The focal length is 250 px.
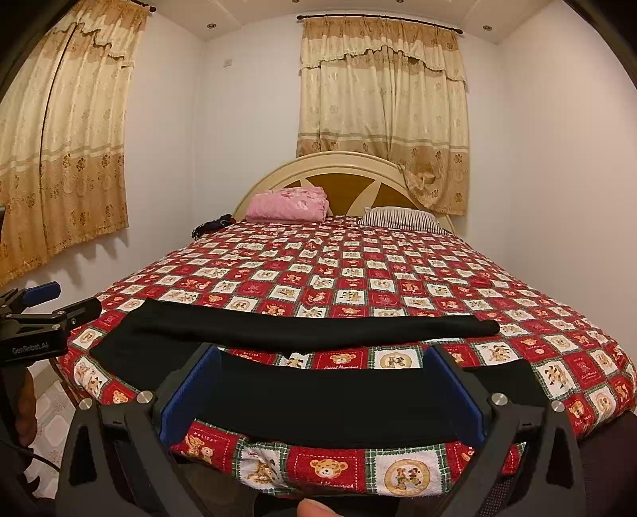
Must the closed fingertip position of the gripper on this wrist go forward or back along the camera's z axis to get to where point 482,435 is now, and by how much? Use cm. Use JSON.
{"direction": "back", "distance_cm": 7.5}

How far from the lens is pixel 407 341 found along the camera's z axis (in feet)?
1.34

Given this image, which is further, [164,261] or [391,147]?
[391,147]

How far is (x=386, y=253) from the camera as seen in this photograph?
1.01 meters

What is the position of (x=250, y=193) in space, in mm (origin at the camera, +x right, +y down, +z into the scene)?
(-625, -712, 2025)

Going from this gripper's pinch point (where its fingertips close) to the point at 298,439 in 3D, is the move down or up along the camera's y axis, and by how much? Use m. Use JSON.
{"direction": "down", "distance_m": 0.167}

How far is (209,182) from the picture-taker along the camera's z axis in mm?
2085

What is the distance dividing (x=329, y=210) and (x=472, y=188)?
4.170 ft

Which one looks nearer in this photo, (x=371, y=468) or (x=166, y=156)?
(x=371, y=468)

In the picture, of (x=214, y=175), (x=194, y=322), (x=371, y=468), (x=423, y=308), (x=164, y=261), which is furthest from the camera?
(x=214, y=175)

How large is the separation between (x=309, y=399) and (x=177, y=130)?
2.43m

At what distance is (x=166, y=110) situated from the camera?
1464 mm

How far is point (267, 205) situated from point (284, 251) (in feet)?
2.44

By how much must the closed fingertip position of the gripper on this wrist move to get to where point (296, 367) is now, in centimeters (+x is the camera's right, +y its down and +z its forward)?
(-4.1, 11.6, 25.1)

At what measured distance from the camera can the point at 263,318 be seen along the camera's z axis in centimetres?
51.1

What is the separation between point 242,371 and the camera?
352mm

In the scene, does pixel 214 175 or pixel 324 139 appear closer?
pixel 324 139

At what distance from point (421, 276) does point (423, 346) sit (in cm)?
45.3

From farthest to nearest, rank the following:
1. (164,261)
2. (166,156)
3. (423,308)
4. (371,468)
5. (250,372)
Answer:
(166,156), (164,261), (423,308), (250,372), (371,468)

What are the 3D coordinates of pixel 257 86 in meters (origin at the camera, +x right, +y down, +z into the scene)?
(-0.584, -1.731, 1.708)

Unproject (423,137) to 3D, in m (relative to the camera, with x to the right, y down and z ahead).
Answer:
(0.838, -1.124, 1.654)

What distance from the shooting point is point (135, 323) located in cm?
43.2

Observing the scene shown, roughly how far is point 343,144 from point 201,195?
1444 mm

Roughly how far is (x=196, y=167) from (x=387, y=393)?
8.263 ft

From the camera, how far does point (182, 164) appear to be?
74.27 inches

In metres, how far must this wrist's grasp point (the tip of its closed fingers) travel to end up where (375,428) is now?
0.20

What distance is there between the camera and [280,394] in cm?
31.2
